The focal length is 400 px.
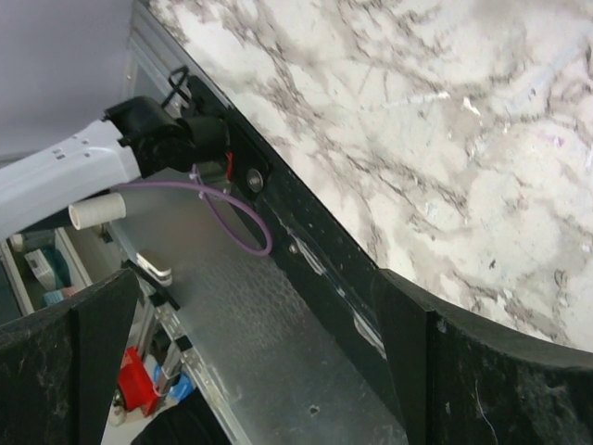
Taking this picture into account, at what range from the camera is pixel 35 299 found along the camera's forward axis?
194.9 cm

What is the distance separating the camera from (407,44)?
34.3 centimetres

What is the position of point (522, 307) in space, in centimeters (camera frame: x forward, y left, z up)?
(33.3, -18.1, -6.8)

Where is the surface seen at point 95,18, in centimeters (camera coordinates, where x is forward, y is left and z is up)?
(61.4, 31.8, 32.4)

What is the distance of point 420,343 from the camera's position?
4.21 inches

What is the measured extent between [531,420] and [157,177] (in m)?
0.724

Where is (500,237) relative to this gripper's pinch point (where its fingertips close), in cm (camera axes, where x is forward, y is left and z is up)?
(18.3, -17.9, 0.7)

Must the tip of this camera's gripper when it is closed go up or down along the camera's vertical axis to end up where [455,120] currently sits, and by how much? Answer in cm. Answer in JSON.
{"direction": "up", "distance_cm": 10.2}

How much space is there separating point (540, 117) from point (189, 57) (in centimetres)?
45.4

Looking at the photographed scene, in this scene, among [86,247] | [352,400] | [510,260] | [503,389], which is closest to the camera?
[503,389]

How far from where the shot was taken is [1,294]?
6.064 ft

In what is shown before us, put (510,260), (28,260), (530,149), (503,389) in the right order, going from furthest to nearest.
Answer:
(28,260)
(510,260)
(530,149)
(503,389)

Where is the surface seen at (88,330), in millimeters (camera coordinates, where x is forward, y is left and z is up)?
(103, 55, -29)

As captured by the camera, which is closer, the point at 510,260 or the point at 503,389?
the point at 503,389

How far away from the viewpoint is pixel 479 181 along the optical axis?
1.086ft

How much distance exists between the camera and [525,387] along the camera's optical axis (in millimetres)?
65

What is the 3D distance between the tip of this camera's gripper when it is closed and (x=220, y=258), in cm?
51.3

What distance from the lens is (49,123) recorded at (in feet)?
2.253

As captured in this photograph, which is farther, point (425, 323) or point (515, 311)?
point (515, 311)

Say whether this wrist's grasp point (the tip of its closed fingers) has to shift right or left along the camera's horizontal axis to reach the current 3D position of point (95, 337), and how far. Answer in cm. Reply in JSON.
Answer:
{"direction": "left", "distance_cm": 3.9}

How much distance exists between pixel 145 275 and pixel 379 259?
1.818ft

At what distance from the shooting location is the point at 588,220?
286 mm

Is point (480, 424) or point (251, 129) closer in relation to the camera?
point (480, 424)

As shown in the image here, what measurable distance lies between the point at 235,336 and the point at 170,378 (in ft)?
1.080

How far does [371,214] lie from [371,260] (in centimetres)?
5.2

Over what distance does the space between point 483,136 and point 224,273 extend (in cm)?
44.7

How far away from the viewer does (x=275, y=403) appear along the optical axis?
0.643 meters
